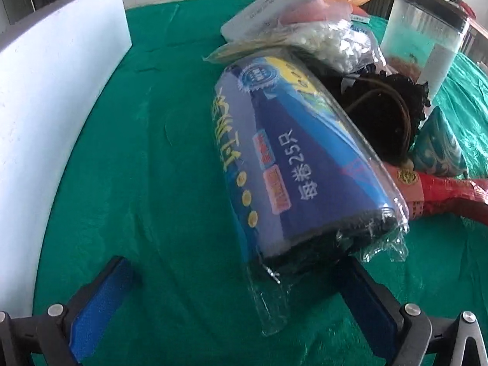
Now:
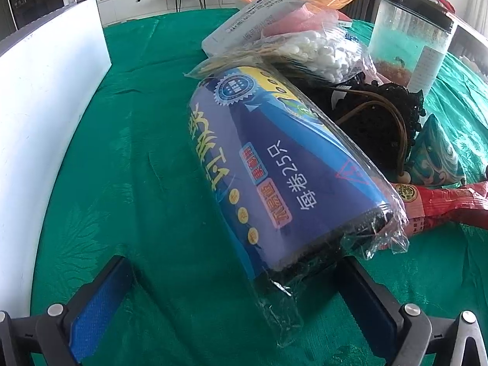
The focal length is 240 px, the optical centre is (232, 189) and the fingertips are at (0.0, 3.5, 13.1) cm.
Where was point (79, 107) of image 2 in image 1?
[99, 82]
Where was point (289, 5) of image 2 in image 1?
out of view
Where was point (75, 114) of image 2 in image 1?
[95, 89]
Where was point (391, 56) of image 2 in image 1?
[404, 52]
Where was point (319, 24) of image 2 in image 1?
[335, 15]
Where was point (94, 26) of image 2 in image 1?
[116, 8]
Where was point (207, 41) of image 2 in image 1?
[226, 27]
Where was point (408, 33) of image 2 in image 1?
[420, 30]
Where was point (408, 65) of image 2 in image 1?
[420, 62]
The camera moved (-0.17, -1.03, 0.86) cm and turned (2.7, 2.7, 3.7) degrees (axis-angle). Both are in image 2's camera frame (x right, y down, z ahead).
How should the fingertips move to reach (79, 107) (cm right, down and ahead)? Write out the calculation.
Same point in image 1: (99, 82)
Lens distortion: too large to triangulate
Estimated depth ~ 17.8 cm
Right of the camera ~ -14.1 cm
Down from the camera ~ -7.6 cm
From the fingertips = (right, down, depth) - fingertips = (-14.1, -7.6, 17.8) - (0.0, 3.5, 13.1) = (-14.1, -11.1, 4.7) cm
Between the fingers? no
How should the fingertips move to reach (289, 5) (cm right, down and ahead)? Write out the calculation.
Same point in image 1: out of view, so can't triangulate
Estimated depth ~ 17.5 cm
Right of the camera ~ 5.4 cm
Down from the camera ~ -17.6 cm
From the fingertips = (right, down, depth) - fingertips = (5.4, -17.6, 17.5) - (0.0, 3.5, 13.1) = (5.4, -21.1, 4.4) cm
Between the fingers? no
